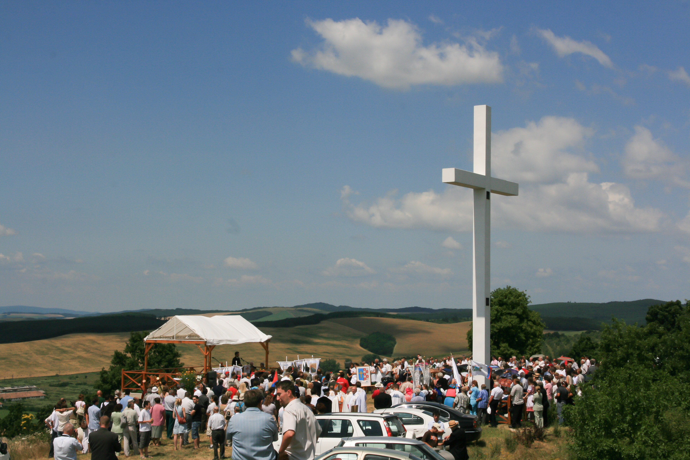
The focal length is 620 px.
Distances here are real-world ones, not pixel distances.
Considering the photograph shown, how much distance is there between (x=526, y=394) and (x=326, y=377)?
7.59 m

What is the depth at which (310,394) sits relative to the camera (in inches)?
704

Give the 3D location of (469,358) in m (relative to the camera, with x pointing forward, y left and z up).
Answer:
(38.31, -7.74, -8.00)

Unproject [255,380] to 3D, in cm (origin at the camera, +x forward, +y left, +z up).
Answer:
(2067, 299, -505)

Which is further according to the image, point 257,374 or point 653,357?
point 257,374

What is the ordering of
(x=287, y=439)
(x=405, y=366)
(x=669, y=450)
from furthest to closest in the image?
(x=405, y=366)
(x=669, y=450)
(x=287, y=439)

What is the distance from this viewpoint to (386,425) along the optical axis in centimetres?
1285

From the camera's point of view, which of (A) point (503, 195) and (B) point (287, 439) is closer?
(B) point (287, 439)

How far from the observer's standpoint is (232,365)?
27.5 metres

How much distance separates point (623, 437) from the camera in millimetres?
12578

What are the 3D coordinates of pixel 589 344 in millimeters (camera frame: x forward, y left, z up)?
(58438, -23219, -10914)

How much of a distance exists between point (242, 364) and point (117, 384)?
35.0 meters

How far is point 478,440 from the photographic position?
1806 cm

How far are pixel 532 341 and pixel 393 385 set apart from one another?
110 feet

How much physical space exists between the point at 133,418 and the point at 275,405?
14.4 feet

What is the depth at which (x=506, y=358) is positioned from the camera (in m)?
50.0

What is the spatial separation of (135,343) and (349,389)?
2018 inches

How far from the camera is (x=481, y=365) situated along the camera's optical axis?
22750 millimetres

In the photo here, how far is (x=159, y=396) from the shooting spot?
1950 centimetres

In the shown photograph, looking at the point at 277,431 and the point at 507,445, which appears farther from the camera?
the point at 507,445

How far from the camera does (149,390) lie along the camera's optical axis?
20.6m

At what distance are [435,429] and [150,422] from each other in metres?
7.70

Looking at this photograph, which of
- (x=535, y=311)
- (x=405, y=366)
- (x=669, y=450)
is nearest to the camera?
(x=669, y=450)
